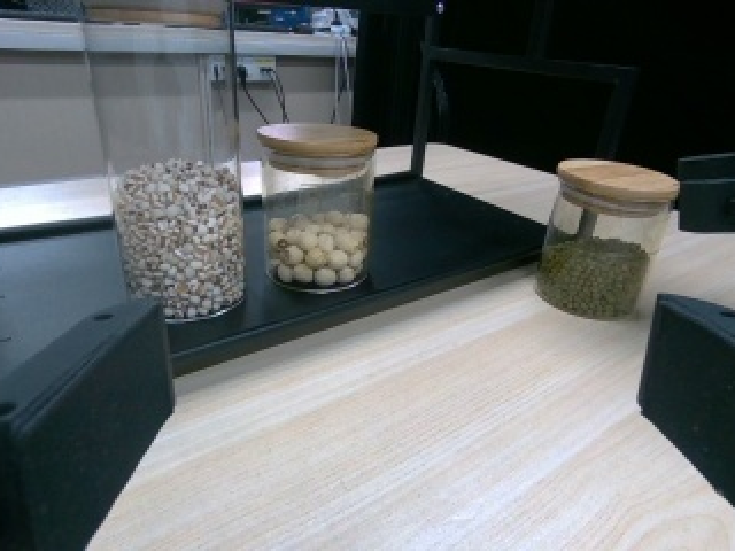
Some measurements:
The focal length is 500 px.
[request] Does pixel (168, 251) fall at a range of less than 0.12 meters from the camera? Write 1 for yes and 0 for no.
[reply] 0
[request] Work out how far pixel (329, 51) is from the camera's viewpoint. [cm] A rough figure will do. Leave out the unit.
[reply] 191
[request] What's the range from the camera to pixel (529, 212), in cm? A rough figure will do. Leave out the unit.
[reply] 50
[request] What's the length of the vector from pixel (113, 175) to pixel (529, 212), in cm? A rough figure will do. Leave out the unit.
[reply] 39
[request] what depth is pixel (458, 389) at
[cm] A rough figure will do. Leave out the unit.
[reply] 23
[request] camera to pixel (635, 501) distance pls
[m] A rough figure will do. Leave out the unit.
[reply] 0.18
